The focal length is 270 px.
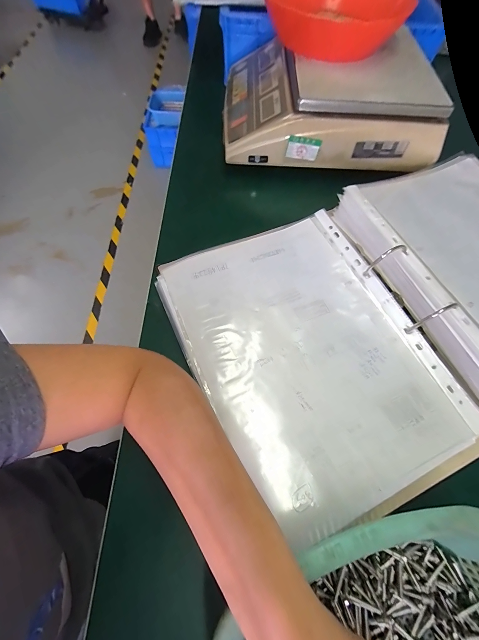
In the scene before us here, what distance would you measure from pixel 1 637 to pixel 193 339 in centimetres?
22.4

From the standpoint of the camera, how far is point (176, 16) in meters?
1.82

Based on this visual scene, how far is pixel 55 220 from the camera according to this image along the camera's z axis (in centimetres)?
121.7

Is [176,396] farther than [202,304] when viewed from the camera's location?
No

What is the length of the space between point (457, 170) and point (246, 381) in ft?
1.39

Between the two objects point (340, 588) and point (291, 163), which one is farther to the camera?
point (291, 163)

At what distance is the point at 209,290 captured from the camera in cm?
32.3

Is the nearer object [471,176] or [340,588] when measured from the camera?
[340,588]

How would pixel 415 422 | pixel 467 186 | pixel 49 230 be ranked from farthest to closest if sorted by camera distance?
pixel 49 230 → pixel 467 186 → pixel 415 422

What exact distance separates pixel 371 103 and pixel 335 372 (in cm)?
34.8

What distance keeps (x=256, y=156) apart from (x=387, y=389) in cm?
36.6

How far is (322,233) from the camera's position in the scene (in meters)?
0.36

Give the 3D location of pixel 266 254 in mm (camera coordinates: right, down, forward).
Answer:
(35, -84, 350)

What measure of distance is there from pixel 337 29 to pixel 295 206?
222mm

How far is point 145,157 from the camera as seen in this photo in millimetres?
1389

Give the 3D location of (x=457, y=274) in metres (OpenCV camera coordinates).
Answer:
(0.250, -0.052, 0.312)

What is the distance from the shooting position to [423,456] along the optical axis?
249mm

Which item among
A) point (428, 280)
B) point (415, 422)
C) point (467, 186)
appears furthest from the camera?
point (467, 186)

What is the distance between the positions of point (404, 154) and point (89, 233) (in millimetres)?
1278

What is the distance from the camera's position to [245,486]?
170mm

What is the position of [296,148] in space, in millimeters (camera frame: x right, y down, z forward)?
(83, -249, 398)

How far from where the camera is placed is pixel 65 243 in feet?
4.06

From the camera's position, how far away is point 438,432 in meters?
0.26
